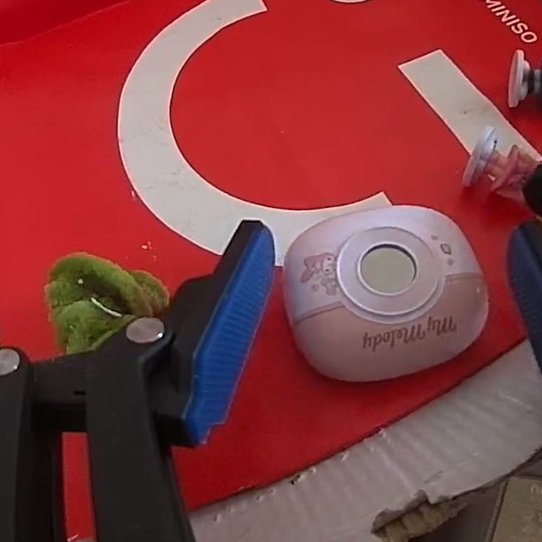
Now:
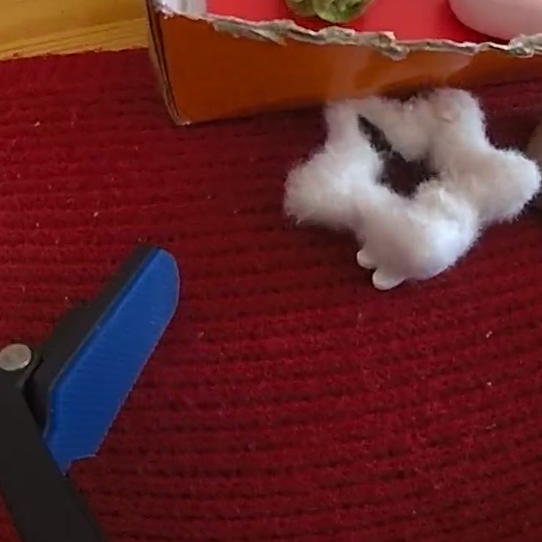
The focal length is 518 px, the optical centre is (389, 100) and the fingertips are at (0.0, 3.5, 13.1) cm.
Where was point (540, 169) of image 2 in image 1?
out of view
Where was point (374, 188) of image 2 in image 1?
out of view
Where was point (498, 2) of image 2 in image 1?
[359, 359]
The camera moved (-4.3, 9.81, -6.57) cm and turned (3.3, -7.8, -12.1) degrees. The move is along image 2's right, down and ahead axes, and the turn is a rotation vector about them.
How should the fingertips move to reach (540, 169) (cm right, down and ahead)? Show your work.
In image 1: out of view, so can't triangulate
Estimated depth: about 13.9 cm
Right of the camera: about 4.2 cm
Down from the camera: about 1.9 cm
Offset = (right, down, depth) - fingertips = (4.2, 1.9, 13.9) - (0.0, 3.5, 13.1) = (4.2, -1.6, 0.8) cm
Would the fingertips close on that exact spot? maybe
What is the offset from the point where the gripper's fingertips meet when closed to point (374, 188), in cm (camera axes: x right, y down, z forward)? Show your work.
In image 1: out of view, so can't triangulate
Estimated depth: about 12.8 cm
Right of the camera = (x - centre x) * depth / focal length = (374 - 389) * 12.8 / 518 = -0.4 cm
Down from the camera = (y - centre y) * depth / focal length = (188 - 100) * 12.8 / 518 = 2.2 cm
Offset = (right, down, depth) - fingertips = (-0.4, 2.2, 12.8) - (0.0, 3.5, 13.1) = (-0.4, -1.3, -0.3) cm
Would the fingertips close on that exact spot? maybe
